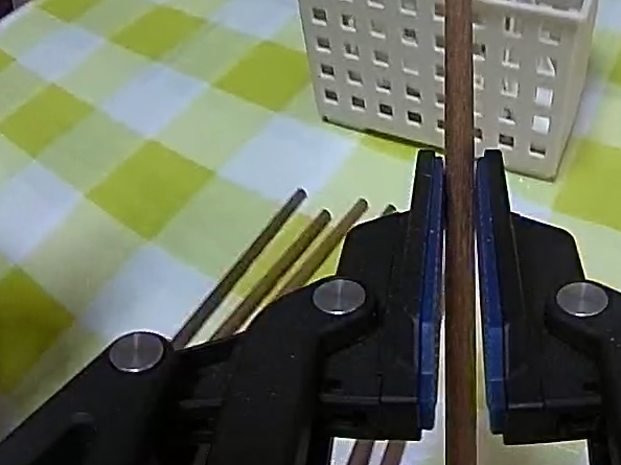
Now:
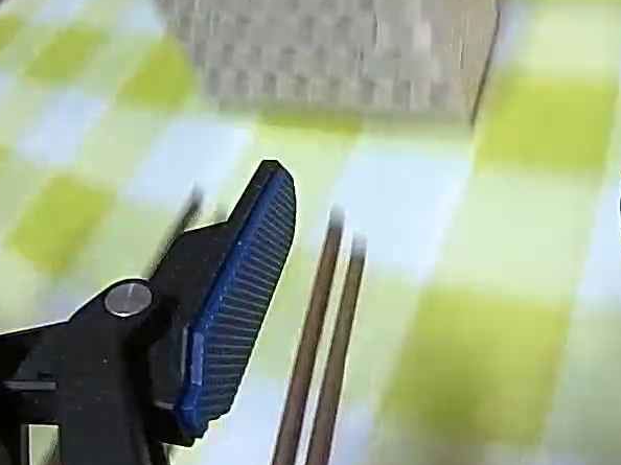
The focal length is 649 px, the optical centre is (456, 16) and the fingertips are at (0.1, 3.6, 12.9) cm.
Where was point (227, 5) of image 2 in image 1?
[372, 33]
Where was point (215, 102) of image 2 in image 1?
[321, 112]
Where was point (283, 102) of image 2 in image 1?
[393, 126]
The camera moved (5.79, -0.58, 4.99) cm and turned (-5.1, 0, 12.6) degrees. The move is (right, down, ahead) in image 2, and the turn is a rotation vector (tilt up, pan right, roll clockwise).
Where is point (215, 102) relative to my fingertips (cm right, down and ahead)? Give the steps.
Match in image 1: (321, 112)
Lens distortion: too large to triangulate
Depth by eye: about 32.8 cm
Right of the camera: about -12.9 cm
Down from the camera: about 4.6 cm
Offset = (right, down, depth) - fingertips = (-12.9, 4.6, 32.8) - (0.1, 3.6, 12.9) = (-13.0, 1.0, 19.9) cm
Between the fingers? no
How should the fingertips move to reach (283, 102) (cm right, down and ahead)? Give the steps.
Match in image 1: (393, 126)
Lens distortion: small
Without the rotation = (393, 126) rotated by (5.1, 0, -12.6) degrees = (413, 79)
Parallax in x = 413 - 283 = 130 px
Pixels from centre = 413 - 456 = -43 px
Depth = (focal length * move right - pixels from centre * move ahead) / parallax = (649 * 5.79 - (-43) * 4.99) / 130 = (3757.71 - (-214.57)) / 130 = 3972.28 / 130 = 30.6 cm
Right of the camera: about -8.4 cm
Down from the camera: about 4.2 cm
Offset = (right, down, depth) - fingertips = (-8.4, 4.2, 30.6) - (0.1, 3.6, 12.9) = (-8.5, 0.6, 17.7) cm
Between the fingers? no
